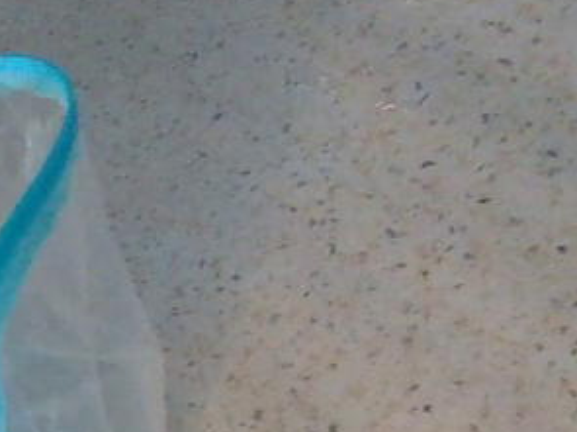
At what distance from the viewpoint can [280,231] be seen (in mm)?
275

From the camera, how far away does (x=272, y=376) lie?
25.1 centimetres

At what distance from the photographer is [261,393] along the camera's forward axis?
0.250m

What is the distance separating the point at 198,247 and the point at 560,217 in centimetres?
12.4

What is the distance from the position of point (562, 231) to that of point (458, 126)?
51mm

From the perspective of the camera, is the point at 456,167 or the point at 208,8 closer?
the point at 456,167

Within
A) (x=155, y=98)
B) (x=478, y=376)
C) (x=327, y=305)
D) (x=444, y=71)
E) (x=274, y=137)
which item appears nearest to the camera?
(x=478, y=376)

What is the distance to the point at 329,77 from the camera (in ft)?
0.971

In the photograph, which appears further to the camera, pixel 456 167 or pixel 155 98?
pixel 155 98

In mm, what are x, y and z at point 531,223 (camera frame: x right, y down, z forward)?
(70, 3, 237)

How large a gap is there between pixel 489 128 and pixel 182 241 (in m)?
0.114

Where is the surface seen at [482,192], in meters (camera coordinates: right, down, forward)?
(0.058, -0.006, 0.249)

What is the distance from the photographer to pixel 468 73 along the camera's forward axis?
0.886ft

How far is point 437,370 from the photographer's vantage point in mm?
229

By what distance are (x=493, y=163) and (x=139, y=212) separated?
0.136 metres

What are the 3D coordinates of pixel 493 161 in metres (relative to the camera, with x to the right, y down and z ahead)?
(0.062, -0.016, 0.252)

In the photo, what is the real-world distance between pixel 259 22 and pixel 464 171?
11.7 cm

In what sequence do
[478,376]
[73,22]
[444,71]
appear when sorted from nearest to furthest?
[478,376] < [444,71] < [73,22]

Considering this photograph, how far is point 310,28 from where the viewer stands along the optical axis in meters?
0.311

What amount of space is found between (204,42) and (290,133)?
7.1cm

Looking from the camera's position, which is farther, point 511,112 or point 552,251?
point 511,112

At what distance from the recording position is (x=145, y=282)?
29.2 centimetres

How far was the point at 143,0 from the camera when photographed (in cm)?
36.6
